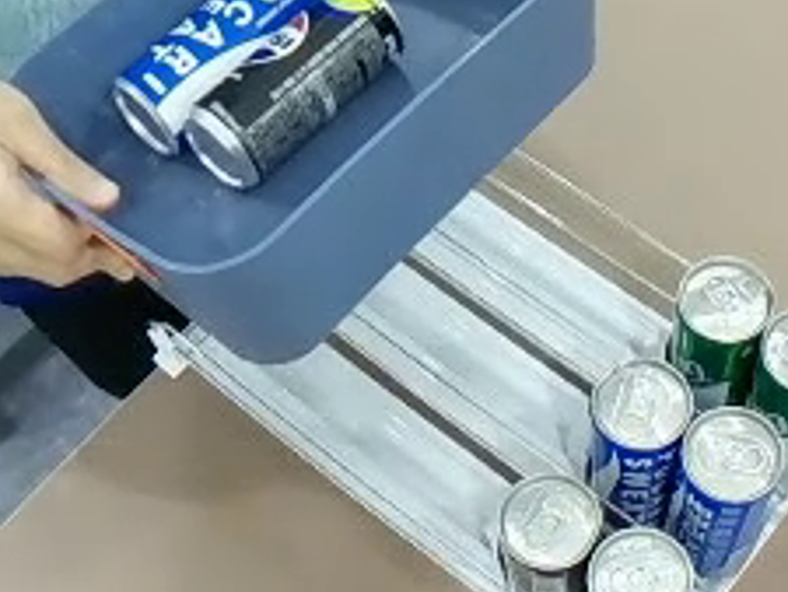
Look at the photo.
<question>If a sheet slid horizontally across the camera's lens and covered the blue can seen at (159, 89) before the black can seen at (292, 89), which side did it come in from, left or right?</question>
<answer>left</answer>
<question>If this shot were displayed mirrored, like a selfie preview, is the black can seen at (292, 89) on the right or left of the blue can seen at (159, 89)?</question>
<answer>left</answer>
